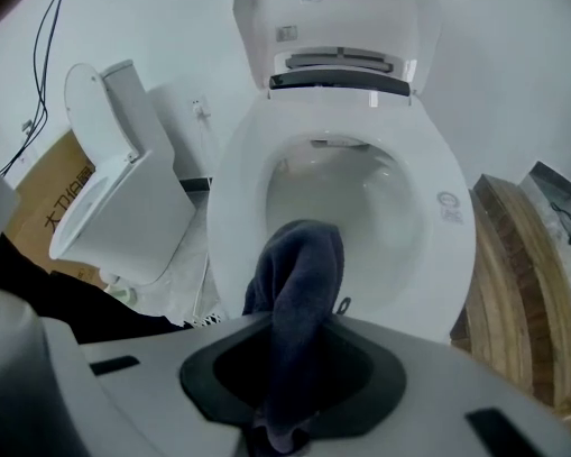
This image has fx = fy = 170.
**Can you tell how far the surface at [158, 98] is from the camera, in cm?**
Around 51.1 cm.

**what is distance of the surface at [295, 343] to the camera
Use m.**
The camera is 0.080 m from the surface at [295, 343].

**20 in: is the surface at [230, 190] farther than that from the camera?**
Nope.

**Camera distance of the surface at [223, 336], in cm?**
Estimated at 7.0 cm.

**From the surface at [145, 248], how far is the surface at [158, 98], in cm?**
61.7 cm

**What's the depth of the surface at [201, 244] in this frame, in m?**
Roughly 0.719 m.

